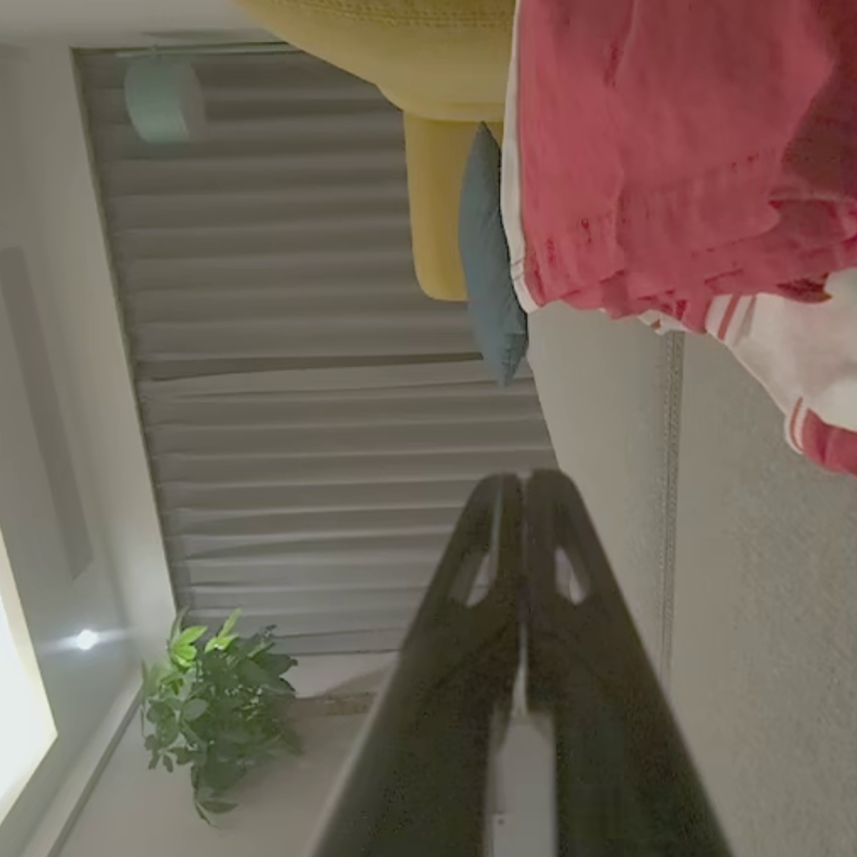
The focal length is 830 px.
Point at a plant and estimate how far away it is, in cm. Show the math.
Position in the image: (218, 697)
Opposite edges: (149, 765), (283, 654)
Size in pixels = sqrt((283 - 149)^2 + (765 - 654)^2) = 174 px
Actual size: about 70.8 cm
Depth = focal length * actual size / size in pixels = 830 * 70.8 / 174 = 337.7 cm
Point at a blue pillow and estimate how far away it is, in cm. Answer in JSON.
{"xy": [496, 325], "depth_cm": 184.6}
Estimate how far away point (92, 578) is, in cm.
408.7
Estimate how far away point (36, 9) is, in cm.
236.7
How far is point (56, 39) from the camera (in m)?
3.176
